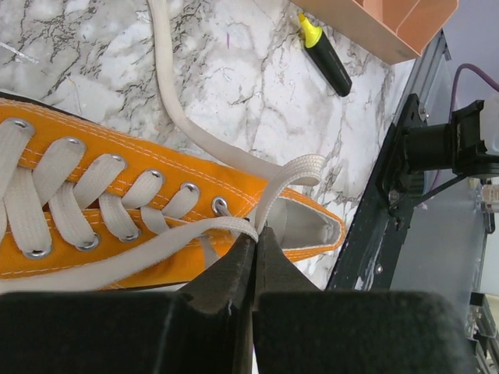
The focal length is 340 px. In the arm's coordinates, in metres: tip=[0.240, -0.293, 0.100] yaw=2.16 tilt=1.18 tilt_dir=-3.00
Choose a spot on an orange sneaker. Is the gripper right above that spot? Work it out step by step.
Orange sneaker: pixel (85, 209)
Where the gripper would land: (159, 232)
Error right in the image: about -0.057 m
Error up in the image: about 0.010 m
Image right, in the arm's axes = (cos(yaw), sin(yaw)) = (cos(2.16), sin(2.16)) = (-0.556, 0.831)
Image up, in the arm's axes = (-sin(yaw), cos(yaw)) = (-0.831, -0.556)
Move = error right * image right + error up * image up = -0.057 * (-0.556, 0.831) + 0.010 * (-0.831, -0.556) = (0.023, -0.053) m
New position = tip + move = (0.240, -0.293) + (0.023, -0.053) = (0.263, -0.346) m
Length of the move = sqrt(0.023^2 + (-0.053)^2) = 0.058 m
Lined up (within 0.02 m)? 0.058 >= 0.02, so no
